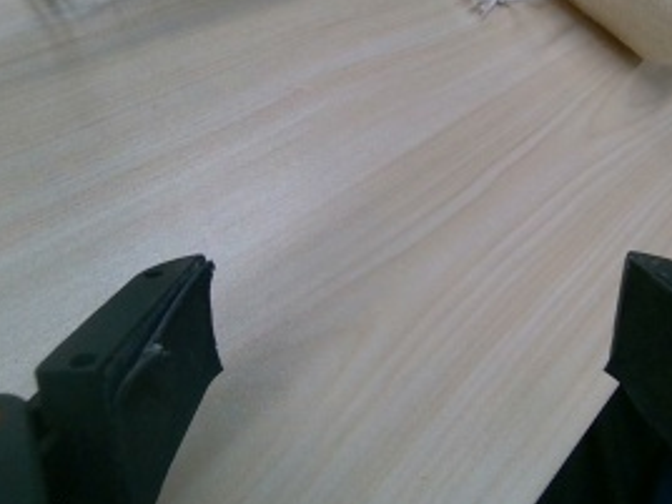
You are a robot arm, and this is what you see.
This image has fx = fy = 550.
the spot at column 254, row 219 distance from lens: 6.4 inches.
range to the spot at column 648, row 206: 8.8 inches.
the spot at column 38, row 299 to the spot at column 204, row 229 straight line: 1.7 inches.
